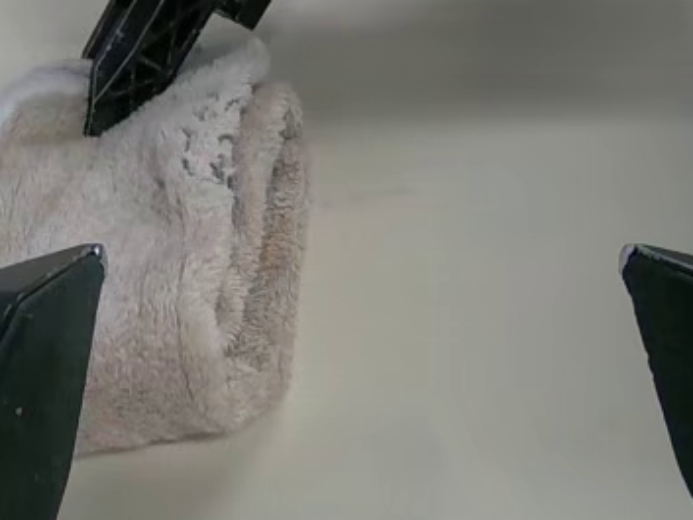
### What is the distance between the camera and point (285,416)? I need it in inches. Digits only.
9.0

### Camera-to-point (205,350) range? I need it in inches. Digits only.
8.2

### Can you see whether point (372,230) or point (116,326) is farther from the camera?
point (372,230)

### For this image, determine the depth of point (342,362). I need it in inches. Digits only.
9.3

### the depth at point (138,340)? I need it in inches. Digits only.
8.1

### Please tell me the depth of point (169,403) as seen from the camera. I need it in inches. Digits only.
8.4

